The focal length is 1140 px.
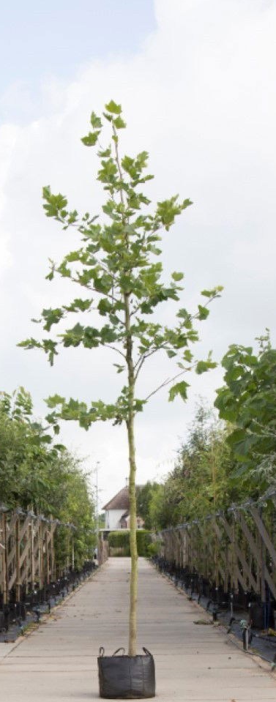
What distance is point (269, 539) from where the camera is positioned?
17419 mm

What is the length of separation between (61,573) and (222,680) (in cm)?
2496

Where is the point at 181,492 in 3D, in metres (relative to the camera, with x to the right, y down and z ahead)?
(1.43, 4.69, 37.74)

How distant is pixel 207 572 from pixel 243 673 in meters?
16.1

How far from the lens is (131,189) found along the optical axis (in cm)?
1118

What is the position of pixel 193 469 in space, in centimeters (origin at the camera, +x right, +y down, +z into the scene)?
(176, 375, 3593)

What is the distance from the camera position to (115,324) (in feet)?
36.3

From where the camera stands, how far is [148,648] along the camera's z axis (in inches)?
662

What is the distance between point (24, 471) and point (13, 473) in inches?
12.7

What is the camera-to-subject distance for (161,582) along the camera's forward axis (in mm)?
44296

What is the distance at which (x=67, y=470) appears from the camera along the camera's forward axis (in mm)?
35115

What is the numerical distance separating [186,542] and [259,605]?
20.6m

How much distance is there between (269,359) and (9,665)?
525 cm

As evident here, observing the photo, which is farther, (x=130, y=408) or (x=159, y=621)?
(x=159, y=621)

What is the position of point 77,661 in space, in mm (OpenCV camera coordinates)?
(-797, 4121, 15093)

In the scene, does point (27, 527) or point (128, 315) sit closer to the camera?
point (128, 315)

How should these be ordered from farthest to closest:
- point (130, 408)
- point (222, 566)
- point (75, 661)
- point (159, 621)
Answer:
point (222, 566), point (159, 621), point (75, 661), point (130, 408)

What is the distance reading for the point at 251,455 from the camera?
14.0 meters

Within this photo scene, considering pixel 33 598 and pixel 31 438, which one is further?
pixel 33 598

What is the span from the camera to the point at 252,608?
18.8 metres

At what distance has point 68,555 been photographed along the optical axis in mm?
36328

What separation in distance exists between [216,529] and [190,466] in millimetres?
9931

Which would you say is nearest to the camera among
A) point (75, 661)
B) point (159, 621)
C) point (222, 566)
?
point (75, 661)
